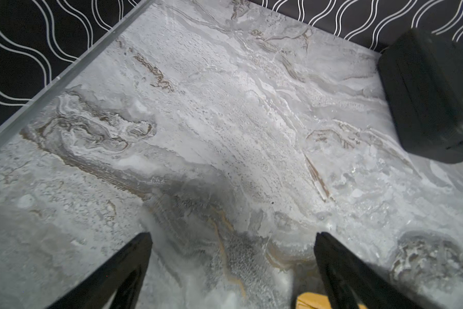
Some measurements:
In 3D, how far are the fingertips from the black tool case located at 432,70? Report lengths in millimetres.
approx. 323mm
